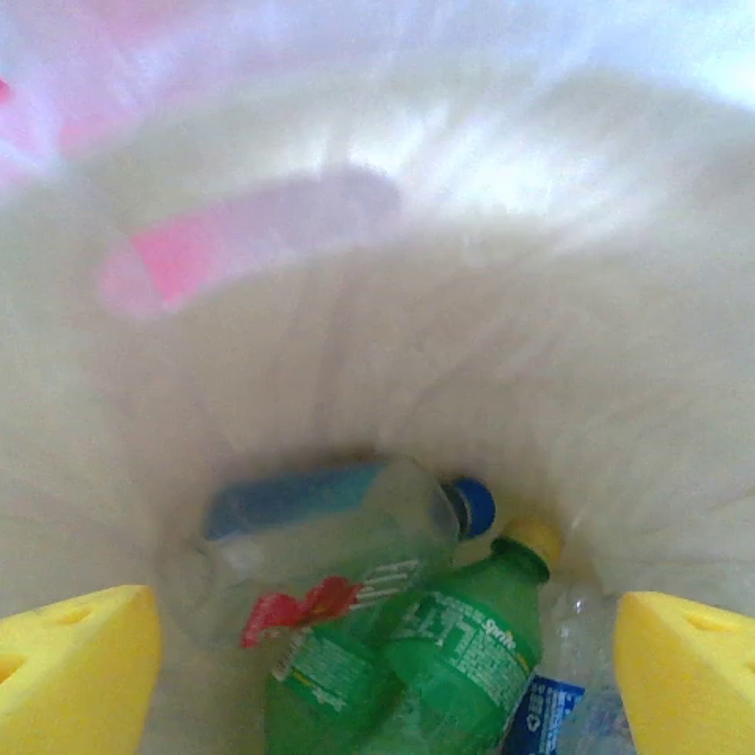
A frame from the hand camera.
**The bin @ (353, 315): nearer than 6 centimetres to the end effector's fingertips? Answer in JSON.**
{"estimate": false}

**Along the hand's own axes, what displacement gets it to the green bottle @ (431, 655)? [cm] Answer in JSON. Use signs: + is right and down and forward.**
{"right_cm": 1.8, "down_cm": 14.0, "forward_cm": 11.9}

